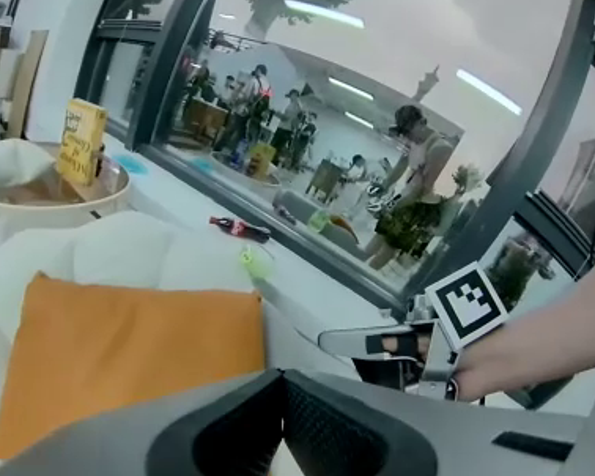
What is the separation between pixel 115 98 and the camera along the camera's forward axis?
1.317m

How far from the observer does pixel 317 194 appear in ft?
3.600

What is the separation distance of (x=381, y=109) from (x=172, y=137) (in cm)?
112.1

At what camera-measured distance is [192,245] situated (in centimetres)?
55.5

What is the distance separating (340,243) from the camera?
3.666 feet

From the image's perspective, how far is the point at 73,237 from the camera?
0.428 m

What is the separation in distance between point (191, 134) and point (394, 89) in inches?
40.82

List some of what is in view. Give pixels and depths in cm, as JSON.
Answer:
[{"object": "pillow", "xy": [126, 349], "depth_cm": 31.1}]

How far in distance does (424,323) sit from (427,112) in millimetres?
908

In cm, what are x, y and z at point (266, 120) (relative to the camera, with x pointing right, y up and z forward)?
(-14.0, 56.6, 108.0)

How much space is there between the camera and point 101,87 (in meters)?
1.311

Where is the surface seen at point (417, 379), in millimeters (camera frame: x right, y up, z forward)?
(123, -138, 203)

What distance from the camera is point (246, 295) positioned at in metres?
0.477

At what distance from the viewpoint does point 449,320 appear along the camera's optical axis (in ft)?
0.631

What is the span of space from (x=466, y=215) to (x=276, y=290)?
0.749 meters

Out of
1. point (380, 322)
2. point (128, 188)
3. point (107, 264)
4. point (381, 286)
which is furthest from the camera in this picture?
point (381, 286)

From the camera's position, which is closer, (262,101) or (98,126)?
(98,126)

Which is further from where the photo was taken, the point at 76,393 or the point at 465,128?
the point at 465,128
